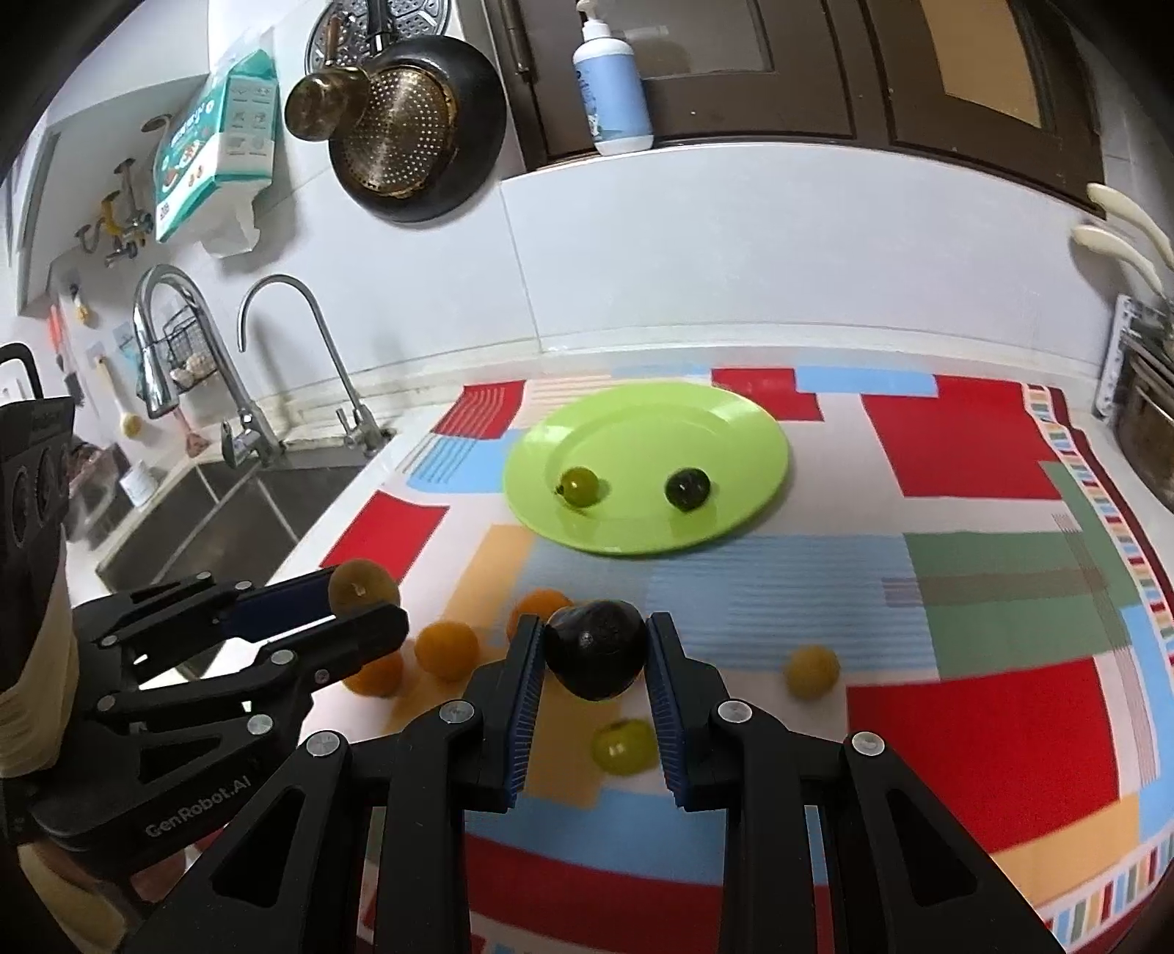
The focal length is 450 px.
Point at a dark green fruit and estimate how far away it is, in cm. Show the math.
Location: (688, 489)
Edges: (668, 499), (708, 479)
Size in the image = sqrt((708 - 668)^2 + (499 - 479)^2) = 45 px
Real size ≈ 3.0 cm
Depth = focal length * real size / size in the image = 450 * 3.0 / 45 = 30.0 cm
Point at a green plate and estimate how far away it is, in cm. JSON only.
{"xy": [734, 426], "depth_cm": 35.3}
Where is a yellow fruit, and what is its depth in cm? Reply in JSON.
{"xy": [811, 672], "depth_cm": 17.7}
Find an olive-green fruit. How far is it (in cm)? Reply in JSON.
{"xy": [580, 486], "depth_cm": 31.1}
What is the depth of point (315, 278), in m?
0.478
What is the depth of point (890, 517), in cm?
25.9
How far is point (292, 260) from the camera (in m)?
0.462
